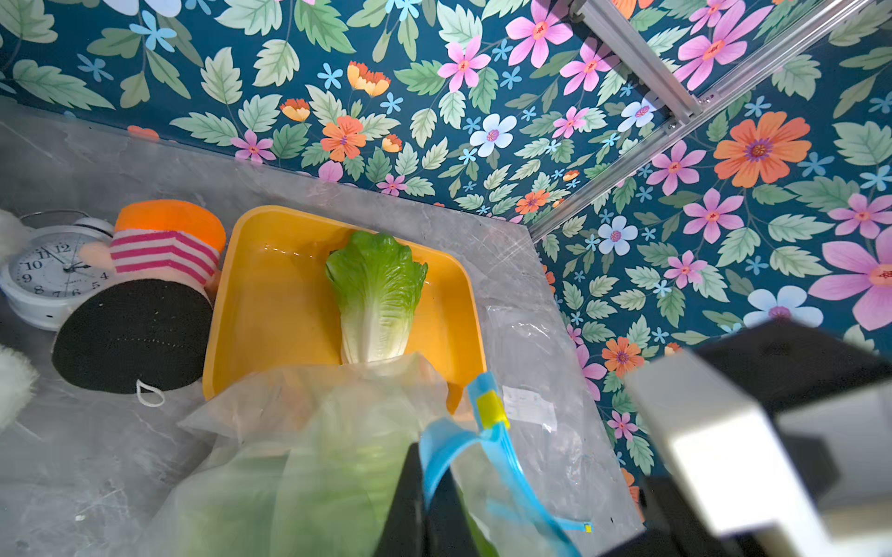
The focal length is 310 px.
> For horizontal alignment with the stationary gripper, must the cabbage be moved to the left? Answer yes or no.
No
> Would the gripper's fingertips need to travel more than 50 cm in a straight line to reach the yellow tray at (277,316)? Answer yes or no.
No
